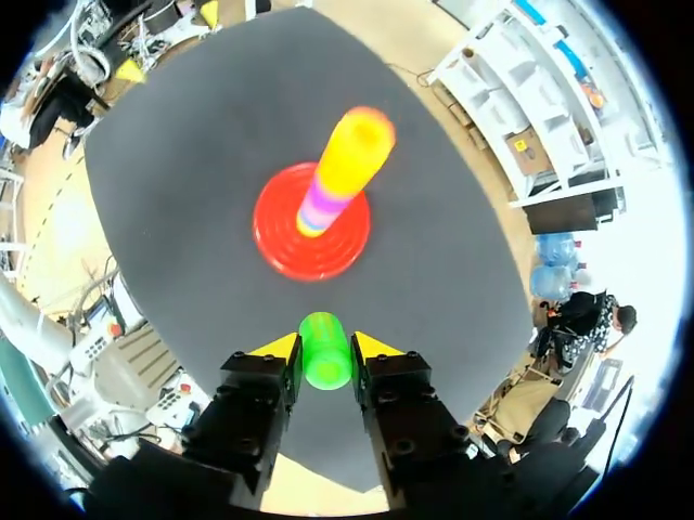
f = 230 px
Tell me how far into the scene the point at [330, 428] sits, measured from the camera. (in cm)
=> roughly 34 centimetres
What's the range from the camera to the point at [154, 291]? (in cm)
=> roughly 29 centimetres
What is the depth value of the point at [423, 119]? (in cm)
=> roughly 38 centimetres
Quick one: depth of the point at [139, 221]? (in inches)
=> roughly 11 inches
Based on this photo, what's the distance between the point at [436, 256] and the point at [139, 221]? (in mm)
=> roughly 533 millimetres
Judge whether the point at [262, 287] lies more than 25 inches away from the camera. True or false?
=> false
